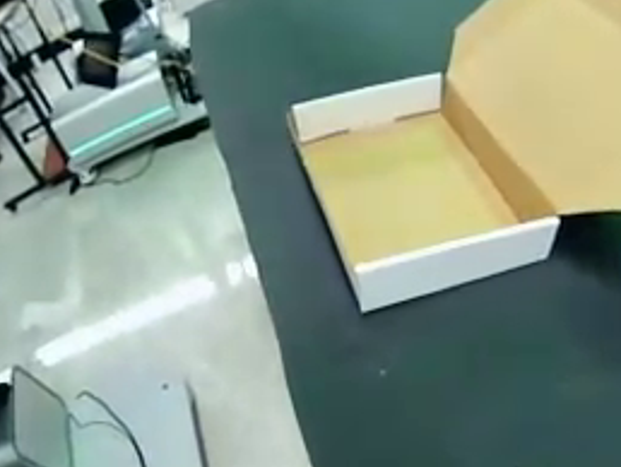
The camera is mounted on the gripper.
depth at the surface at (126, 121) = 1.71 m
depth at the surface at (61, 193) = 1.86 m
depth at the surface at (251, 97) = 0.55 m
